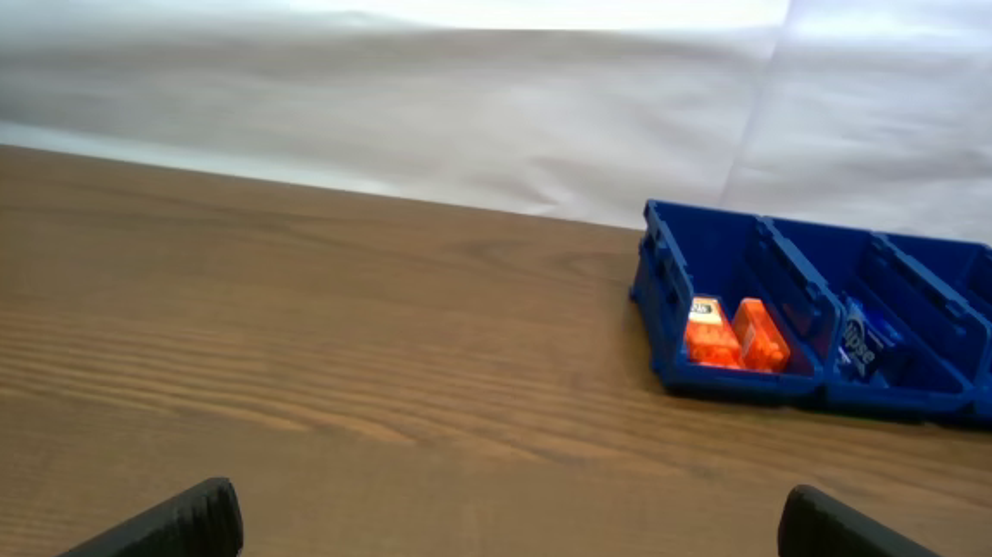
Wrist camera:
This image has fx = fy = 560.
Along the approach direction, how far is the blue pack past the fingertips (cm)? Answer in JSON.
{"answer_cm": 29.6}
Distance of the orange box at pixel x=765, y=352 from the lens (cm)? Answer in JSON.
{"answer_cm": 36.9}
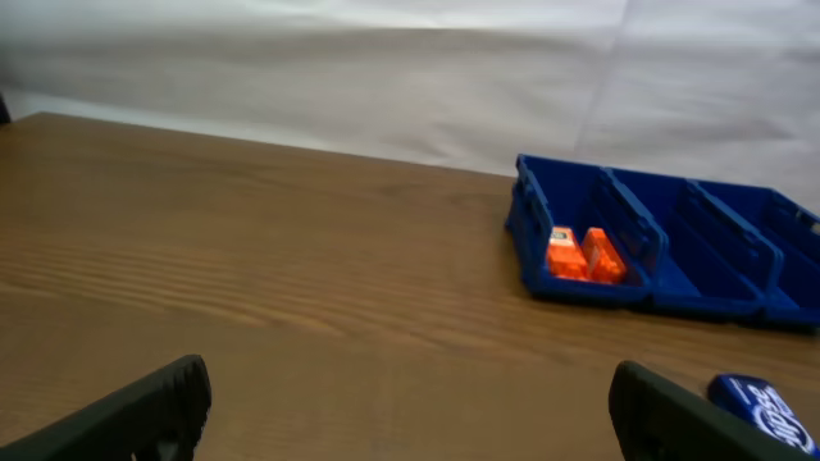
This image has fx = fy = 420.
Along the approach direction, how far is the blue pack at pixel x=745, y=395 past the fingertips (cm)? Answer in JSON.
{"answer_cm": 14.5}
Distance of the orange box at pixel x=607, y=268 from the lens (cm)? Answer in JSON.
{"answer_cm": 36.6}
